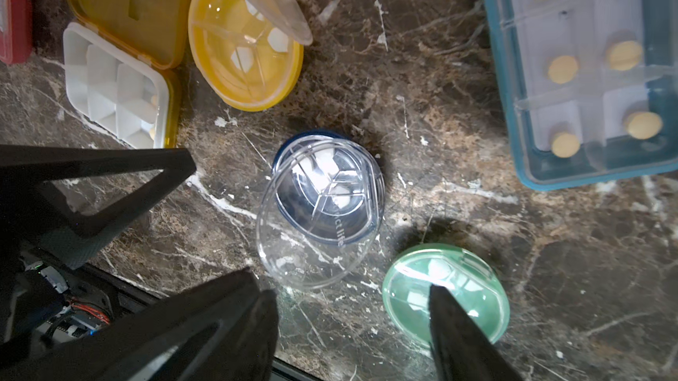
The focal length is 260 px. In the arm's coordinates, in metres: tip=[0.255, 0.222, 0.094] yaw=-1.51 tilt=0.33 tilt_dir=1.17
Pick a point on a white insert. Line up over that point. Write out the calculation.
White insert: pixel (117, 90)
Where the gripper would land: (393, 194)
Error right in the picture ~ -0.197 m
Error up in the picture ~ 0.058 m
Picture right, in the arm's axes = (cos(yaw), sin(yaw)) = (cos(-1.51), sin(-1.51)) = (0.061, -0.998)
Picture up, in the arm's axes = (-sin(yaw), cos(yaw)) = (0.998, 0.061)
Move = error right * picture right + error up * picture up = -0.197 * (0.061, -0.998) + 0.058 * (0.998, 0.061) = (0.046, 0.200) m
New position = tip + move = (0.255, 0.222) + (0.046, 0.200) = (0.301, 0.422) m
Distance to move = sqrt(0.046**2 + 0.200**2) = 0.205 m
Already lined up (within 0.02 m)? 0.205 >= 0.02, so no
